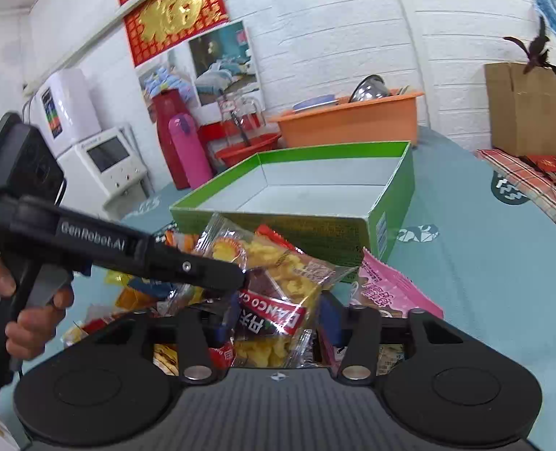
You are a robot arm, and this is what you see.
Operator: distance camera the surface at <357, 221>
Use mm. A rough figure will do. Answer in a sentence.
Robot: From where the picture was taken, the surface at <357, 221> is about 188 mm away.
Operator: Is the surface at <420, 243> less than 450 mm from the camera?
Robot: Yes.
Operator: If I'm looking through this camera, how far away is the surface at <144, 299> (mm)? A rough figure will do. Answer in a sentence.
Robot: The camera is separated from the surface at <144, 299> by 234 mm.
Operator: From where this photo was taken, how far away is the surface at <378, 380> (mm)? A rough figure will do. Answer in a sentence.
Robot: The camera sees the surface at <378, 380> at a depth of 53 mm.
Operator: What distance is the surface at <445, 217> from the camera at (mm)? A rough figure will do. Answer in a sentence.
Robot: Seen from the camera, the surface at <445, 217> lies at a depth of 263 mm.
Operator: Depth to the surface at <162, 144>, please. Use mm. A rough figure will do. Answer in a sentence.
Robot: The range from the camera to the surface at <162, 144> is 686 mm.
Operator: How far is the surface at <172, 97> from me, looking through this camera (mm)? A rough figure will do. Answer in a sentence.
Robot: The camera sees the surface at <172, 97> at a depth of 633 mm.
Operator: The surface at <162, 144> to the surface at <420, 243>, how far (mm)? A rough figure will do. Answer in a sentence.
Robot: From the surface at <162, 144> to the surface at <420, 243> it is 688 mm.
